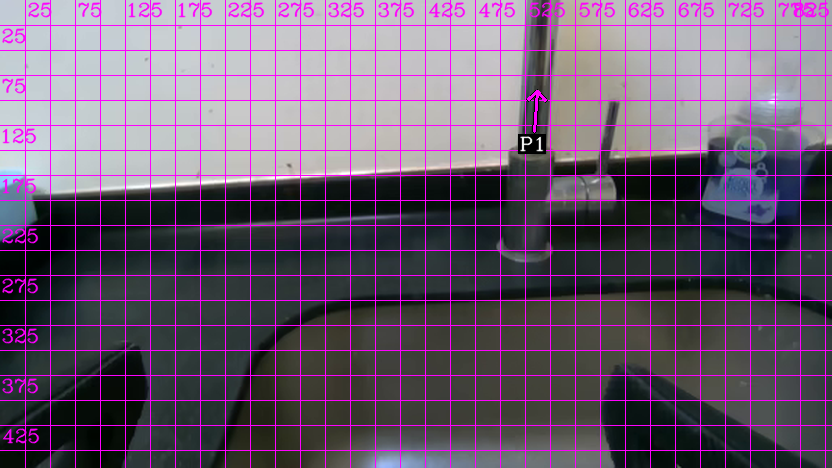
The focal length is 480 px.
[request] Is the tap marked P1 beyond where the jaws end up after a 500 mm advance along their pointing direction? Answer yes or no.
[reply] no
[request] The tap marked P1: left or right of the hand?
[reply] right
